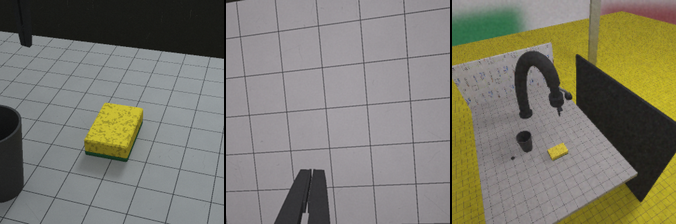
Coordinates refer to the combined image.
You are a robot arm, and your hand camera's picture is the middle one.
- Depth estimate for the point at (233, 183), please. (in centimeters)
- Close to 21.2 centimeters.
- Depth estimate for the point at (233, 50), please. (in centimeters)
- Close to 20.2 centimeters.
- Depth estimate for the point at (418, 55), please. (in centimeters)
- Close to 19.9 centimeters.
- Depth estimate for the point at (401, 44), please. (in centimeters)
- Close to 19.8 centimeters.
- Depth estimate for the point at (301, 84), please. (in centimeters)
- Close to 20.3 centimeters.
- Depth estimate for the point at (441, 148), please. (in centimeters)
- Close to 20.4 centimeters.
